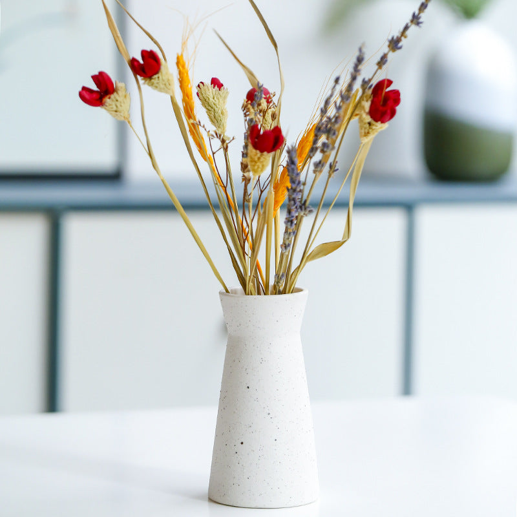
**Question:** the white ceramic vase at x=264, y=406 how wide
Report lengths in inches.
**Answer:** ~2.6 in

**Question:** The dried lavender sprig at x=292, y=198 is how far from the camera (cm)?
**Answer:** ~81.6 cm

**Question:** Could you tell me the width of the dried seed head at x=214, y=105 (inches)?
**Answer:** ~0.7 in

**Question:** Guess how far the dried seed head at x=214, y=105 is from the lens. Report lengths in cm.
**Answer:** ~84.0 cm

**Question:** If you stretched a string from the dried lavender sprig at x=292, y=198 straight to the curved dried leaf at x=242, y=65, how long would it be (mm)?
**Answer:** ~103 mm

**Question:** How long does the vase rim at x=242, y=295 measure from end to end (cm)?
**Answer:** ~6.7 cm

